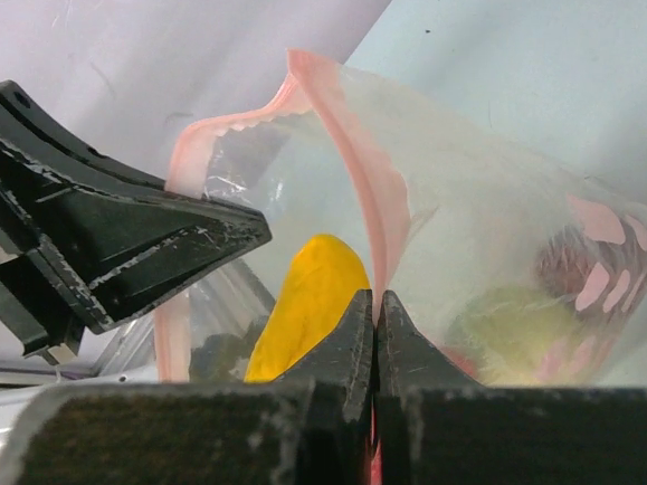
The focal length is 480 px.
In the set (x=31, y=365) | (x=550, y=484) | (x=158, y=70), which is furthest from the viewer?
(x=31, y=365)

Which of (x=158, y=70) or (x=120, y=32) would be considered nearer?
(x=120, y=32)

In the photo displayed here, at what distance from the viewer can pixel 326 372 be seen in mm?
84

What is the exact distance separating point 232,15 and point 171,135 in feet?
0.55

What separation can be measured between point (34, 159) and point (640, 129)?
44.3 cm

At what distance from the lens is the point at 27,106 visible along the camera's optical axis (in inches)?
7.87

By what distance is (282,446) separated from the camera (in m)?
0.03

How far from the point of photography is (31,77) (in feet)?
1.73

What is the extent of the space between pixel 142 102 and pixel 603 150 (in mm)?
510

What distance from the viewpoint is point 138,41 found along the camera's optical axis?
21.98 inches

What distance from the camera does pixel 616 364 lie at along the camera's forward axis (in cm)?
35.3

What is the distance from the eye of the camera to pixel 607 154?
0.41 m

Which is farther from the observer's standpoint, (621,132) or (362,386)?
(621,132)

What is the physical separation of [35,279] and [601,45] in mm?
497

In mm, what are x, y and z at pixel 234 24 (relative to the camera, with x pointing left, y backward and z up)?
(107, -600, 266)

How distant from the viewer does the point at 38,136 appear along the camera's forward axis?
0.641 ft

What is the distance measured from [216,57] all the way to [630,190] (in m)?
0.49

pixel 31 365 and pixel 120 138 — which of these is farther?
pixel 31 365

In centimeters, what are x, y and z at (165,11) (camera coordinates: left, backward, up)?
(17.3, -55.4, 25.6)

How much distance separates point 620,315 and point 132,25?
22.27 inches

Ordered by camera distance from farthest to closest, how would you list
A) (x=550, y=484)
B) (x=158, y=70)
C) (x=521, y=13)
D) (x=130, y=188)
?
(x=158, y=70) → (x=521, y=13) → (x=130, y=188) → (x=550, y=484)

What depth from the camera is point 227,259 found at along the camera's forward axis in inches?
9.12

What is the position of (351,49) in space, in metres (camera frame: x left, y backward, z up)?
(-0.043, -0.705, 0.283)
